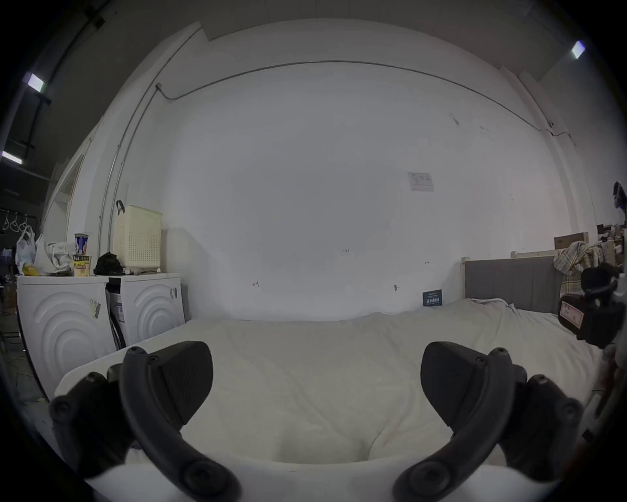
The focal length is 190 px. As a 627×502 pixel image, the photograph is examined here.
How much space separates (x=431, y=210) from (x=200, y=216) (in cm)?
183.4

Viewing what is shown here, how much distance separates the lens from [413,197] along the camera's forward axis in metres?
1.24

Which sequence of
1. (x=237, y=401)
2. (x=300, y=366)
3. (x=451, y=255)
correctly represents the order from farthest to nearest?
(x=451, y=255) > (x=300, y=366) > (x=237, y=401)

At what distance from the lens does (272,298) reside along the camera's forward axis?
1.24m

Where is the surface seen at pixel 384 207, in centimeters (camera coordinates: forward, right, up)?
(125.0, 50.3, 32.0)

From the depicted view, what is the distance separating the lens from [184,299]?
128.0 centimetres

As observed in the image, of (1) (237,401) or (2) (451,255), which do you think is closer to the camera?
(1) (237,401)

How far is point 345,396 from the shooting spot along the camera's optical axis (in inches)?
15.52

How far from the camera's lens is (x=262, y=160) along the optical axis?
52.63 inches

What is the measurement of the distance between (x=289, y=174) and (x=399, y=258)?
100.9cm

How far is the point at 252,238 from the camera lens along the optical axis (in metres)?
1.29

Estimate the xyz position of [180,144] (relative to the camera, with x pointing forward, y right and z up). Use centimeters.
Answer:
(142.1, -140.6, 112.7)

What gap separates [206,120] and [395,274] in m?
2.31

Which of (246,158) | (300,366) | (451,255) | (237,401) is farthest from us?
(246,158)

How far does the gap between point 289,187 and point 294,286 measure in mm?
712

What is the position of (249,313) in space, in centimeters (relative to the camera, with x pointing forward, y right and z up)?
(124.3, -46.8, -44.3)

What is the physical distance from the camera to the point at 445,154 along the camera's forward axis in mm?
1247

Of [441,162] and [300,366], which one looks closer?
[300,366]

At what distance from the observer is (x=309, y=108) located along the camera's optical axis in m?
1.36

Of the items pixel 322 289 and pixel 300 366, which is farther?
pixel 322 289

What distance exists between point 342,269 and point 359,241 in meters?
0.22

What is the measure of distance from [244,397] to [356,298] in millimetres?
964

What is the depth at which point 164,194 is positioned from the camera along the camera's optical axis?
1380 millimetres
